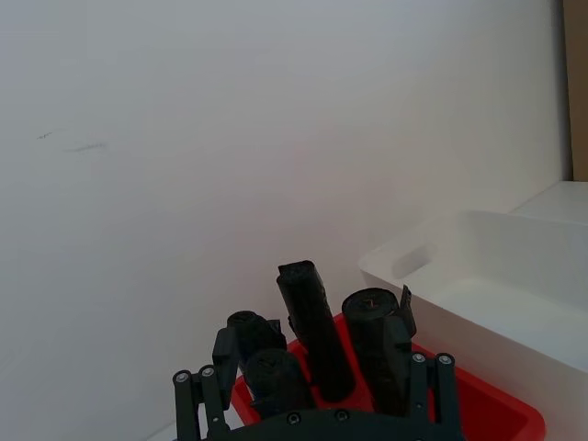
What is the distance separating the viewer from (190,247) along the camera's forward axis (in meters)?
0.445

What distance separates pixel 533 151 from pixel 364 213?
426 millimetres

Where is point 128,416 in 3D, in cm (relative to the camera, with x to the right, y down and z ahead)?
(-20.2, 24.3, 43.2)

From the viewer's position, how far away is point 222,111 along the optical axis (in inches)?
17.36

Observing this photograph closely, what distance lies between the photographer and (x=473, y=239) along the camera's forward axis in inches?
20.59

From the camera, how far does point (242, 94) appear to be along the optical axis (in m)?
0.448

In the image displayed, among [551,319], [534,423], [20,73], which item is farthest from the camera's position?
[551,319]

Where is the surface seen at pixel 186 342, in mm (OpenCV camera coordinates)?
(-138, 160, 455)

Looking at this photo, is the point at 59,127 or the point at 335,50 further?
the point at 335,50

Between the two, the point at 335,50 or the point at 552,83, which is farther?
the point at 552,83

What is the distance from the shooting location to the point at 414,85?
22.31 inches

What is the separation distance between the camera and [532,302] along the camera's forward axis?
464 mm

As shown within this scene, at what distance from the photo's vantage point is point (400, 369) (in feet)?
0.509

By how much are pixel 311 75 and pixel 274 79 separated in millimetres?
56

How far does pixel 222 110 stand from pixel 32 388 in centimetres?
37.2

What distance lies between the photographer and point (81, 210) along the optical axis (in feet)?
1.269

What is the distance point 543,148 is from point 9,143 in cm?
88.0

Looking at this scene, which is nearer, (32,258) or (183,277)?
(32,258)

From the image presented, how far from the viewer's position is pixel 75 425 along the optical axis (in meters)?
0.407

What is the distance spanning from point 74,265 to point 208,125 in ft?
0.709

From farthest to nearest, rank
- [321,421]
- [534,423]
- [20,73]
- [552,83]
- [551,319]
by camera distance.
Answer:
[552,83]
[551,319]
[20,73]
[534,423]
[321,421]

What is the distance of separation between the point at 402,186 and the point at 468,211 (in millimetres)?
109

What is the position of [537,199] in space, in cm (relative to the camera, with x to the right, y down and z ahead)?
(48.9, -3.1, 72.7)
